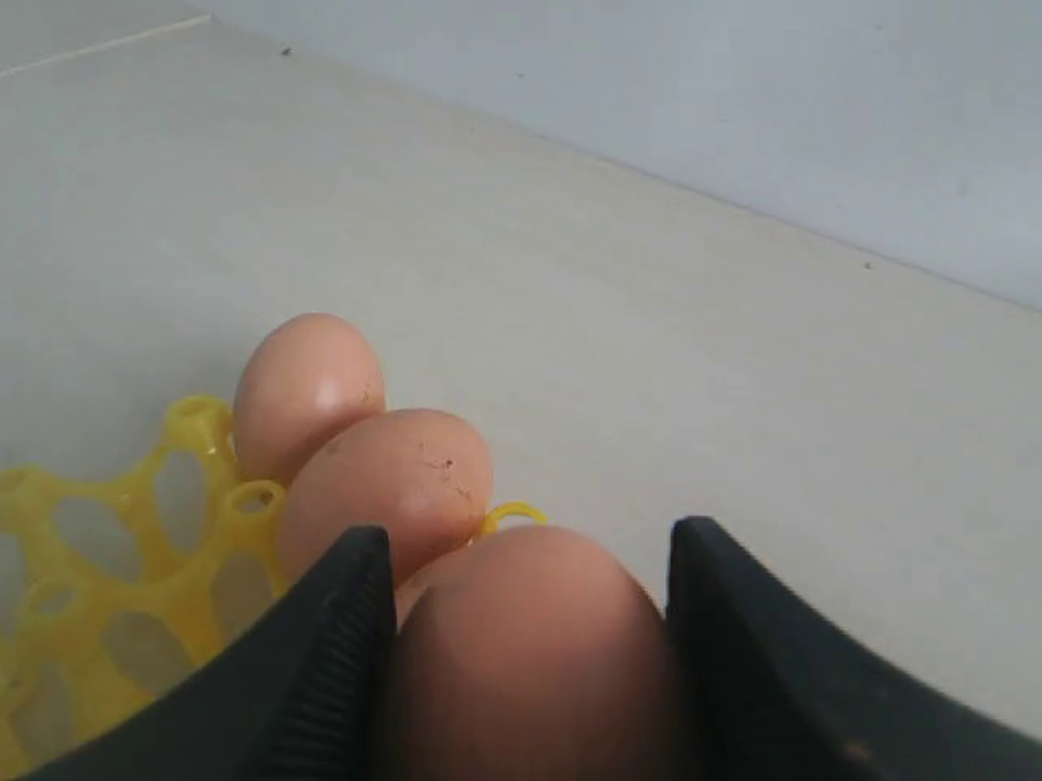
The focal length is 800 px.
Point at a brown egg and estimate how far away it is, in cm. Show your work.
Location: (411, 471)
Opposite edges: (290, 488), (487, 503)
Apparent size = sqrt((487 - 290)^2 + (503 - 488)^2) = 198 px
Physical size: about 4.7 cm
Distance from the camera = focal length * physical size / apparent size = 800 * 4.7 / 198 = 19.0 cm
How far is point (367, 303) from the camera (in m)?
0.360
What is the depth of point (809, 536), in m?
0.258
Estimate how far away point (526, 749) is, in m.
0.089
